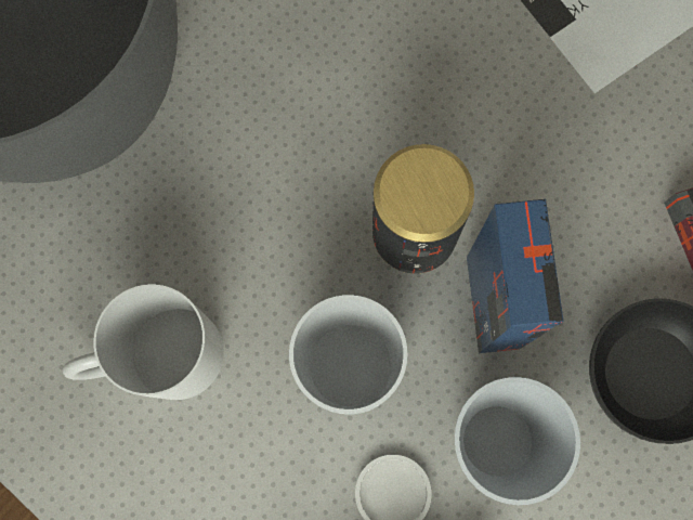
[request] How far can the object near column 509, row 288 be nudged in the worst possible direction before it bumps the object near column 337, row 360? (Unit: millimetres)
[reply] 58
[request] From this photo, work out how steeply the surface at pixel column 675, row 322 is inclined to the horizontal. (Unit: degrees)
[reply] 48
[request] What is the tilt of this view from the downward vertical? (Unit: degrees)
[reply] 11
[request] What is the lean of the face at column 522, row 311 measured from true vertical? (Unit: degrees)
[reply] 90
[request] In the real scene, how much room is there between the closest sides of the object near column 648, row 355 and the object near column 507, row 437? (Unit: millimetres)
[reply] 42
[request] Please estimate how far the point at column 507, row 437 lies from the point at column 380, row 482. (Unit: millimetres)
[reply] 100
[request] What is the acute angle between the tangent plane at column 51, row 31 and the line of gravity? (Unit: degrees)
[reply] 90
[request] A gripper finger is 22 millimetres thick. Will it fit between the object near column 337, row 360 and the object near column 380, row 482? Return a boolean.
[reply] True
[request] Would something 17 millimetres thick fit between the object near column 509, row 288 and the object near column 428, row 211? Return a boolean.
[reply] False
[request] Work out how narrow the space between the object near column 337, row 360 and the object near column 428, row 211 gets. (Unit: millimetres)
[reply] 43
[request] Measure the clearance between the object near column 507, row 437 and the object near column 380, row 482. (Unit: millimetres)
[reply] 29
